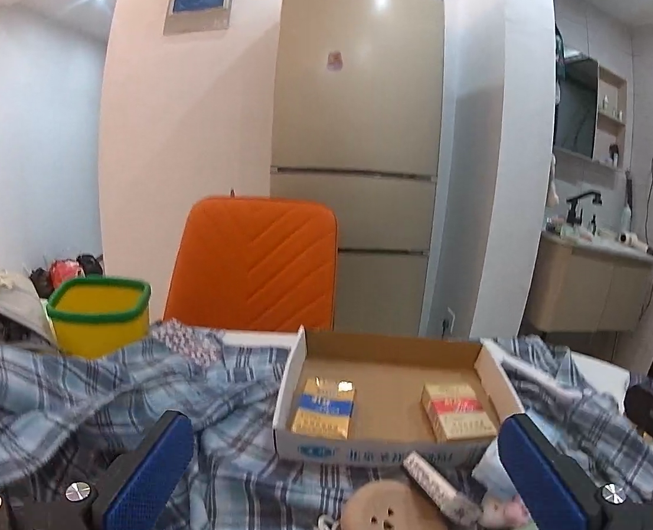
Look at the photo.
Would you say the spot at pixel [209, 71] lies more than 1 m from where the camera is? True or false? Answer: true
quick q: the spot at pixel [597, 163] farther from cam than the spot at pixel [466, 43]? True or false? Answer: true
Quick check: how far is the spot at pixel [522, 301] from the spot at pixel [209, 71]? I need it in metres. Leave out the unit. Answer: 1.66
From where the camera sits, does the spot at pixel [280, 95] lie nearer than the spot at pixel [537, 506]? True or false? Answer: false
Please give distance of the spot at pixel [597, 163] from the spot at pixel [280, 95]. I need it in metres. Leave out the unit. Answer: 1.72
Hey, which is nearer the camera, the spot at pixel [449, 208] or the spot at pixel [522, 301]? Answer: spot at pixel [522, 301]
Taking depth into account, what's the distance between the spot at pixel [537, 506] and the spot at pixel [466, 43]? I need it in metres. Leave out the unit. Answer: 1.77
